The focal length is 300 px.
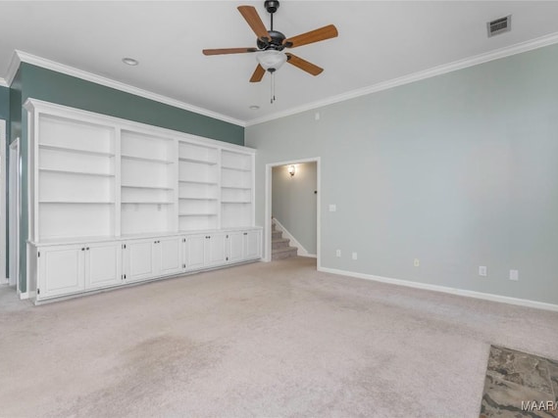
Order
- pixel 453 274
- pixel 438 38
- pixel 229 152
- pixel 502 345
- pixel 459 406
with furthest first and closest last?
pixel 229 152 > pixel 453 274 > pixel 438 38 > pixel 502 345 > pixel 459 406

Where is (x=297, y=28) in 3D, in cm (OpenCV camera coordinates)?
(19, -192, 315)

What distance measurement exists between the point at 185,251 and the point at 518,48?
5340 millimetres

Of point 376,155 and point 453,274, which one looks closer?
point 453,274

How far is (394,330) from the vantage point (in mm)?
2845

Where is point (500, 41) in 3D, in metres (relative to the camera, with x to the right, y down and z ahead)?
(2.54, -1.93, 3.47)

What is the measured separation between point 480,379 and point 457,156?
2.92m

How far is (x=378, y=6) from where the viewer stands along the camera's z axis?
9.31ft

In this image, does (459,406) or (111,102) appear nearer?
(459,406)

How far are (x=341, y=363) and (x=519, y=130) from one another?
11.4 ft

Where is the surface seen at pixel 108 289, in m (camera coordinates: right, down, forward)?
(-2.40, 1.13, 4.07)

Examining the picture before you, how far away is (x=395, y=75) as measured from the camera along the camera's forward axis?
4.38 m

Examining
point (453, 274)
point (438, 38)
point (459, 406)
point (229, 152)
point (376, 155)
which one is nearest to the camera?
point (459, 406)

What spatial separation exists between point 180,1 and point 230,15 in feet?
1.57

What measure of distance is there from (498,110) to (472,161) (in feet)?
2.16

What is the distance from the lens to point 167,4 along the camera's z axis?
2.78 metres

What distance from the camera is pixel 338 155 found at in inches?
206

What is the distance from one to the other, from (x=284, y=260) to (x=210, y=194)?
2.18 meters

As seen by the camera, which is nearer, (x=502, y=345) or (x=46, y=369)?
(x=46, y=369)

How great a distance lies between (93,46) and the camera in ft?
11.4

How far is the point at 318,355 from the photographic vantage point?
2.33 meters

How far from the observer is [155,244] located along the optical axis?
457 centimetres

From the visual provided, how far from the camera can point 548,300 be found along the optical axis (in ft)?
11.4
